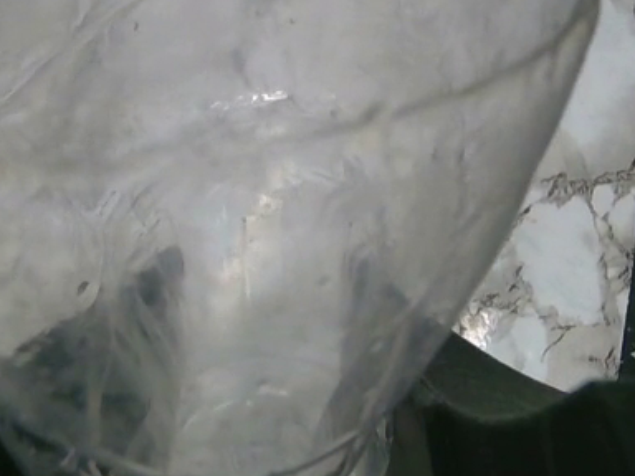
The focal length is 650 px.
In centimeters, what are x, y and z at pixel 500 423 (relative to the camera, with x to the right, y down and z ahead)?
(1.2, 1.2, 4.4)

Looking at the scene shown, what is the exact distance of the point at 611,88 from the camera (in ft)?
1.055

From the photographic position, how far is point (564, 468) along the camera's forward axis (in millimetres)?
43

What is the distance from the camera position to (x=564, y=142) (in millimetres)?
304

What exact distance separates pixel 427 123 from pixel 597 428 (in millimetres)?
264

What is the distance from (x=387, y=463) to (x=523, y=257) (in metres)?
0.199

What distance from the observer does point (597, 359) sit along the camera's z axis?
10.28 inches

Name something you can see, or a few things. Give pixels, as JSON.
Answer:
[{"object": "clear bottle", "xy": [238, 114]}]

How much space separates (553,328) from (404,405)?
0.665 ft

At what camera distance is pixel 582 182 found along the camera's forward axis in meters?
0.295

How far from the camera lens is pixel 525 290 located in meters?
0.270

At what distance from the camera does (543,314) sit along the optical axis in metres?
0.266

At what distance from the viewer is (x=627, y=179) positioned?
0.299 m

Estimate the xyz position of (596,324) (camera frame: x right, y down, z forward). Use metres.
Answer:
(0.112, 0.034, 0.267)
